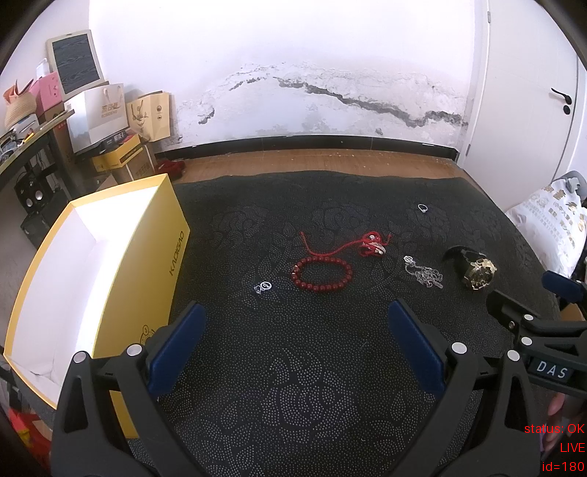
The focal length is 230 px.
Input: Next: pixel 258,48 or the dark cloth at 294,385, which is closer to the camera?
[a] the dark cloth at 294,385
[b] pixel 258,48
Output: a
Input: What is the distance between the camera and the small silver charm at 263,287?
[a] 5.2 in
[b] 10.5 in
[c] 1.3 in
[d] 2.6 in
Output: b
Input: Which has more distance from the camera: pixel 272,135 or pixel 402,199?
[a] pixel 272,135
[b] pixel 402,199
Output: a
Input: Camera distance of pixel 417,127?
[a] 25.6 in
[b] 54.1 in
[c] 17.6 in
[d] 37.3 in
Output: b
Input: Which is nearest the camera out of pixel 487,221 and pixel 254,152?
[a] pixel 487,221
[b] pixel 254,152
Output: a
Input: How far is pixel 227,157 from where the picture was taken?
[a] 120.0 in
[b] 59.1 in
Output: b
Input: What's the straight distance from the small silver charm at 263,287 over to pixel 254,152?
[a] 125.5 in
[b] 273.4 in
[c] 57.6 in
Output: c
